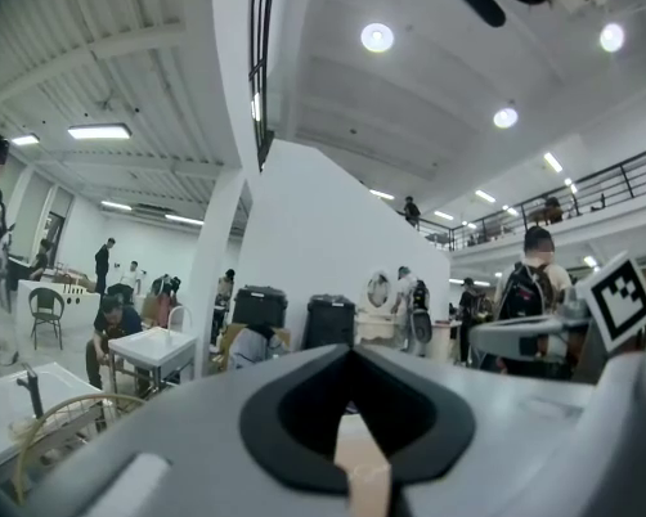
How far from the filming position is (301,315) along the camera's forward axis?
2.798 metres

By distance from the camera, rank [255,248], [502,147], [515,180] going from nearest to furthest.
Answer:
[255,248]
[502,147]
[515,180]

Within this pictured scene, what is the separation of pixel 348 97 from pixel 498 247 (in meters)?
5.505

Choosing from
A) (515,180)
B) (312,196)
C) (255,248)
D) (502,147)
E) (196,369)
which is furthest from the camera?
(515,180)

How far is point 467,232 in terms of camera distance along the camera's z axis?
5.302 metres

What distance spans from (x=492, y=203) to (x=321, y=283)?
813.9 cm

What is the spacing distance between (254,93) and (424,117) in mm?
4500

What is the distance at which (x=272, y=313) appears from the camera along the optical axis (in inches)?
80.23

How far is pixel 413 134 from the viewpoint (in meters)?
4.670

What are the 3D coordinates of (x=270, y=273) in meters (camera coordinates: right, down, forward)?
(-0.759, 0.217, 2.794)

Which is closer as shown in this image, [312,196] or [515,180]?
[312,196]

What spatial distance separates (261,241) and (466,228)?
6235 millimetres

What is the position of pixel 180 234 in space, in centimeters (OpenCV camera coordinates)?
(-368.9, -57.2, 446.6)

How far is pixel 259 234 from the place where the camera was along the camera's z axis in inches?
111.91

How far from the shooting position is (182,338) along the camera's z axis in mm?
1502

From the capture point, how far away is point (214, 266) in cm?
184.5

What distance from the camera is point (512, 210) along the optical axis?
3.877 meters

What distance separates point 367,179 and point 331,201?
4.891 meters

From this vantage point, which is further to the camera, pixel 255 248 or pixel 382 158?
pixel 382 158

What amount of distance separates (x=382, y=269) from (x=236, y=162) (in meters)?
2.708

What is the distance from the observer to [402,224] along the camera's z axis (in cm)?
351.8

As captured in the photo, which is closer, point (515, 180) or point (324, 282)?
point (324, 282)

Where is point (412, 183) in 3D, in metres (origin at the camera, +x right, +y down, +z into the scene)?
(3.539, -3.019, 6.869)
